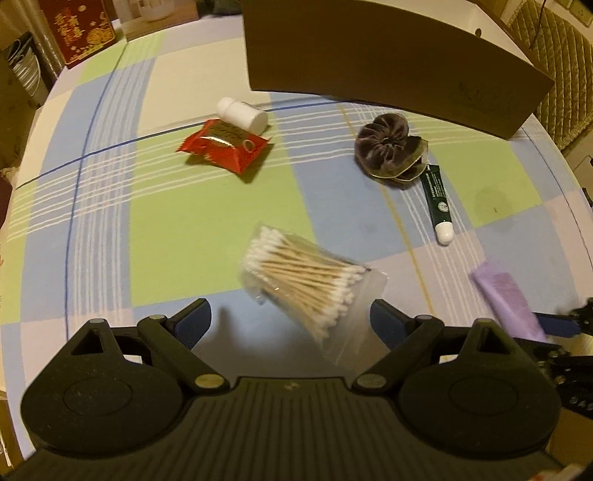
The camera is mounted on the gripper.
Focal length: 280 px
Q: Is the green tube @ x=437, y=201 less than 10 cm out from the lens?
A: Nope.
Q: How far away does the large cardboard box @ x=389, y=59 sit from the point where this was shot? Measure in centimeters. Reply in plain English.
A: The large cardboard box @ x=389, y=59 has a depth from the camera of 20.9 cm.
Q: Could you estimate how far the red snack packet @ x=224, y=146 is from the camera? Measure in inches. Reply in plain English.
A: From the viewpoint of this photo, the red snack packet @ x=224, y=146 is 8.2 in away.
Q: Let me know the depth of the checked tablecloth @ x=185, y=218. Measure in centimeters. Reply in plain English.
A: From the lens, the checked tablecloth @ x=185, y=218 is about 20.8 cm away.
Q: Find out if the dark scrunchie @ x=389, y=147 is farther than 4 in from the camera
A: Yep.
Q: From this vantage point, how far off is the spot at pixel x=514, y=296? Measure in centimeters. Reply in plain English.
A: The spot at pixel x=514, y=296 sits 17.1 cm from the camera.
